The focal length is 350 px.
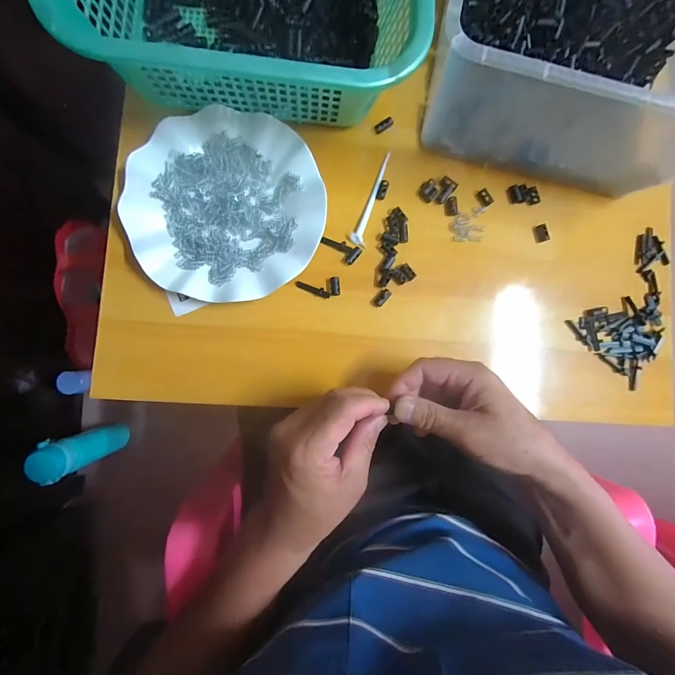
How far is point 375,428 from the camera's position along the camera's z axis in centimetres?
27.6

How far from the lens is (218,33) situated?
350 mm

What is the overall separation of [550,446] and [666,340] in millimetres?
241

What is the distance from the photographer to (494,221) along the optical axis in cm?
37.5

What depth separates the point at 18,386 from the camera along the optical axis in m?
0.623

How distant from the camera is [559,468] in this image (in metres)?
0.254

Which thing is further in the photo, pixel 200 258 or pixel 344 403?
pixel 200 258

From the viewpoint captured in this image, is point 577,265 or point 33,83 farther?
point 33,83

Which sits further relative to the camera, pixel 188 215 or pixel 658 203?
pixel 658 203

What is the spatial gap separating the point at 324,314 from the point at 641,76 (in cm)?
44.1

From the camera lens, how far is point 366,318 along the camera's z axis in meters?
0.353

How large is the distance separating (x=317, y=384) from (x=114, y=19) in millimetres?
382

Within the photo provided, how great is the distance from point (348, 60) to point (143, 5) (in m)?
0.209

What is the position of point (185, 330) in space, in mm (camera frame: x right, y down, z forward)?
(-148, -7, 339)

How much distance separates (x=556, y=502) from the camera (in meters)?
0.270

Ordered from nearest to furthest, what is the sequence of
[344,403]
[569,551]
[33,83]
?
[344,403] → [569,551] → [33,83]

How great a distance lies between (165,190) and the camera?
0.335 m

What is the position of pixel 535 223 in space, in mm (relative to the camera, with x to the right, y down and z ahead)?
(214, -123, 376)

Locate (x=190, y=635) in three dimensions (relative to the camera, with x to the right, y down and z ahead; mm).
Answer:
(-113, 230, 269)

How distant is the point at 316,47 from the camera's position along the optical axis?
0.351 meters

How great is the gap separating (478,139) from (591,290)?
0.203 m

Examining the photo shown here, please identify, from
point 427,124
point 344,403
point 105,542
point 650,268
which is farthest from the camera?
point 105,542

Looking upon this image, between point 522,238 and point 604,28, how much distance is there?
0.232m
